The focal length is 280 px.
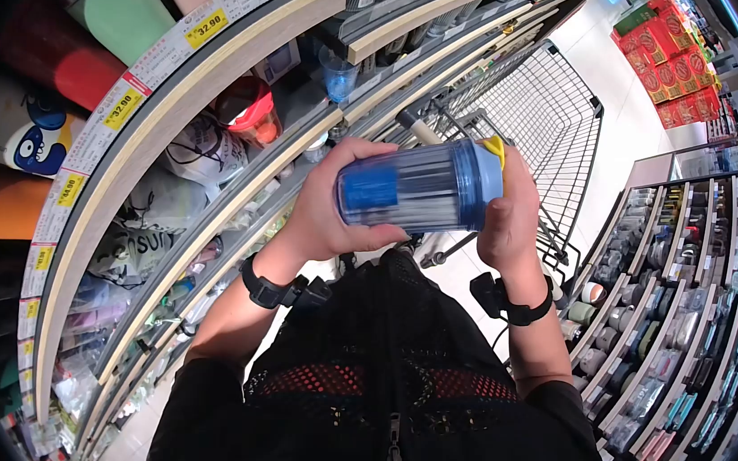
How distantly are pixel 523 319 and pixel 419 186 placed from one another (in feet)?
0.662

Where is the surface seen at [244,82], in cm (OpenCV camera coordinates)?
(-17.3, -20.4, 31.5)

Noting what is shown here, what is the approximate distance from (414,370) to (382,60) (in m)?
0.588

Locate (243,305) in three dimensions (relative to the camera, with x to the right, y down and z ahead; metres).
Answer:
(-0.143, 0.085, 0.285)

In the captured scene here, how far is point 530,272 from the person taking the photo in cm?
25.7

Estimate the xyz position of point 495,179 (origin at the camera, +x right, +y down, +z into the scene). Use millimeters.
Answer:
(102, -41, 204)

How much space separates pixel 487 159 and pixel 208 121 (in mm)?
347

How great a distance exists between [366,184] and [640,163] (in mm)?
2630

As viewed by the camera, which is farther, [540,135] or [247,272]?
[540,135]

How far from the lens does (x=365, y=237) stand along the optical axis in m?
0.233

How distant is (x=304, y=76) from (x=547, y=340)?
1.974ft

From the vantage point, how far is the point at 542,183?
88.3cm

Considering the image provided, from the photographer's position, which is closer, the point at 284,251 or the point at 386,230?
the point at 386,230

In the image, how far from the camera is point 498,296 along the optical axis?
1.033ft

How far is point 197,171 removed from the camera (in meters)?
0.337

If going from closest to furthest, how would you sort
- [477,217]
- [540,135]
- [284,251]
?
[477,217], [284,251], [540,135]

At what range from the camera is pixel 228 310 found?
0.286 m

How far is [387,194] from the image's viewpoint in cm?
23.3

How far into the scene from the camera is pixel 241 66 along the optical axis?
0.181 metres

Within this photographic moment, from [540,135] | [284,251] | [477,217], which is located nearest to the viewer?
[477,217]

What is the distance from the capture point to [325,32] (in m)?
0.311

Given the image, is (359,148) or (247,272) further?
(247,272)

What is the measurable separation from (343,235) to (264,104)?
232mm
